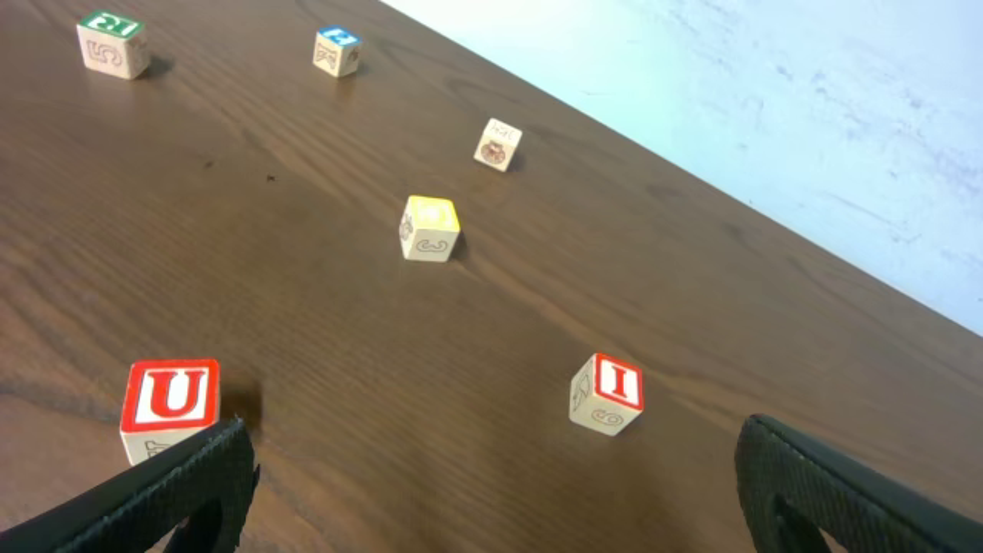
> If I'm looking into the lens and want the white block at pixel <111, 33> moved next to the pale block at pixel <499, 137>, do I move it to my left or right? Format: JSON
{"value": "left"}
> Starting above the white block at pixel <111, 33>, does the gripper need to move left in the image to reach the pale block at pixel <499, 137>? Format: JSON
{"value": "no"}
